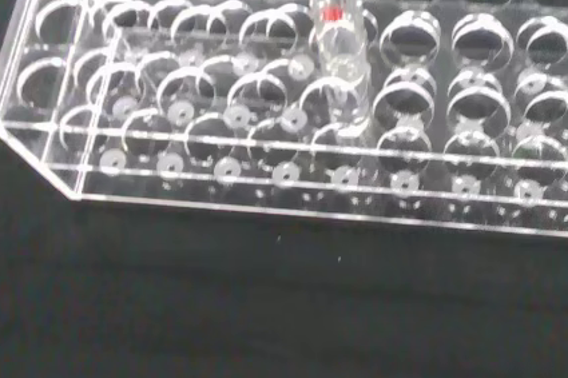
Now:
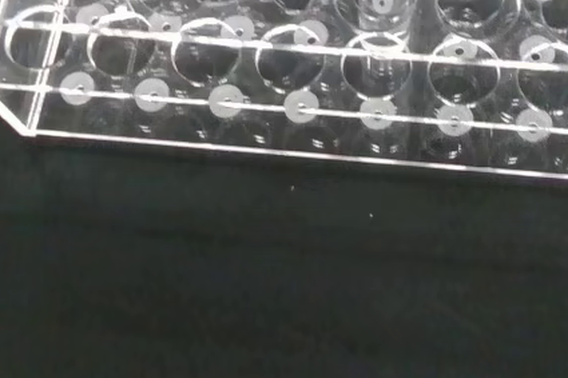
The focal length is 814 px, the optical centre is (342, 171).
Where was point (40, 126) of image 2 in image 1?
[84, 191]
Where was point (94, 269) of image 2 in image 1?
[125, 304]
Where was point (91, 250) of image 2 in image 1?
[123, 289]
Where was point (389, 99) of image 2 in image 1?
[353, 170]
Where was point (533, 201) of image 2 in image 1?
[465, 248]
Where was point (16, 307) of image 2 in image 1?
[67, 334]
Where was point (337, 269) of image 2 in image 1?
[312, 303]
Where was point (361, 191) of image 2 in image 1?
[332, 241]
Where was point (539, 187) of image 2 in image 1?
[470, 237]
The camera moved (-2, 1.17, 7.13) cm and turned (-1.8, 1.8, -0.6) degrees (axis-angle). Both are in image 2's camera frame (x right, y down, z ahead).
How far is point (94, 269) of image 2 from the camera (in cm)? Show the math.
In image 1: (125, 304)
Lens distortion: small
With the camera's turn undone = (125, 304) rotated by (1.8, -1.8, 0.6) degrees = (97, 277)
Disparity in y = 277 − 269 = 8 px, too small to triangulate
Depth ≈ 24.5 cm
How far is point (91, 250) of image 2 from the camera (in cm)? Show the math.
In image 1: (123, 289)
Lens distortion: small
With the camera's turn undone = (123, 289) rotated by (1.8, -1.8, 0.6) degrees = (95, 262)
Disparity in y = 262 − 250 = 12 px
Pixels from centre = 262 − 171 = 91 px
Depth = (focal length × move down − pixels from centre × move ahead) / disparity = (814 × 1.17 − 91 × 7.13) / 12 = (952.38 − 648.83) / 12 = 303.55 / 12 = 25.3 cm
